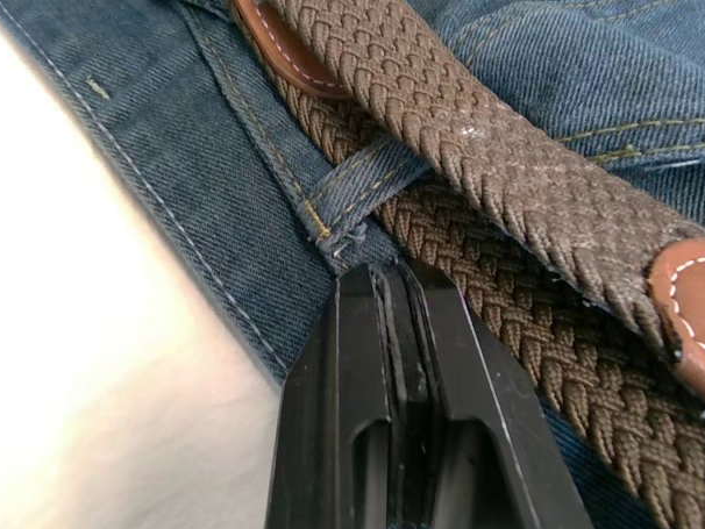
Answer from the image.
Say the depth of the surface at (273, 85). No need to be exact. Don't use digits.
four inches
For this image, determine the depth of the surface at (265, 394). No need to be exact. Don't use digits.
four inches
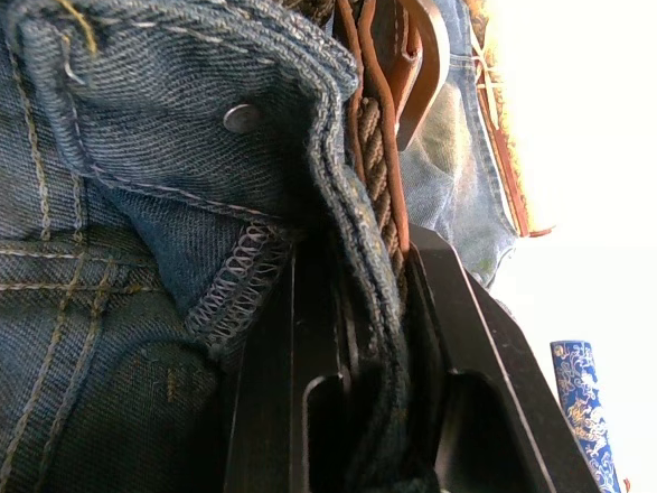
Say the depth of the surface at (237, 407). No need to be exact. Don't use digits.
two inches
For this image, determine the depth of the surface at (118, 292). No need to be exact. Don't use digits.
three inches
